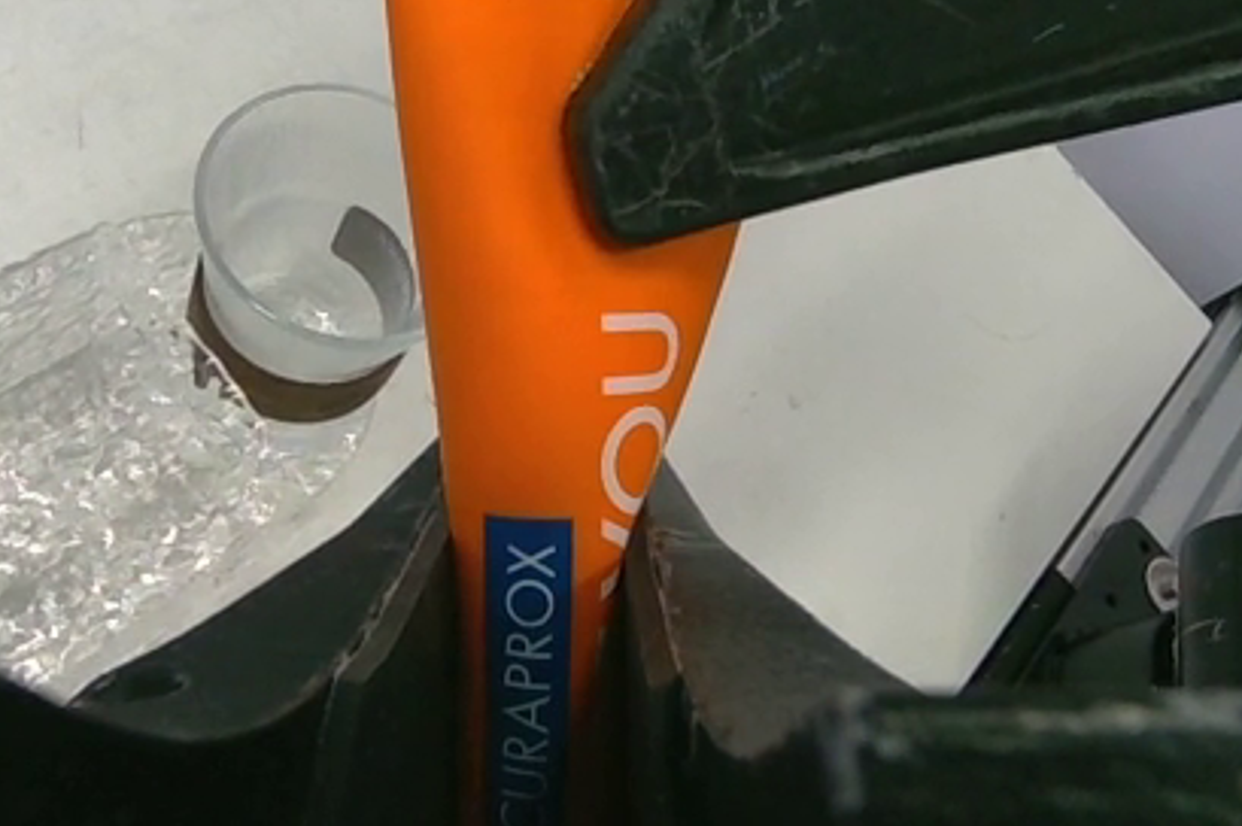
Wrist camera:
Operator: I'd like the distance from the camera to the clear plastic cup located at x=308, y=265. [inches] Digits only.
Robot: 16.0
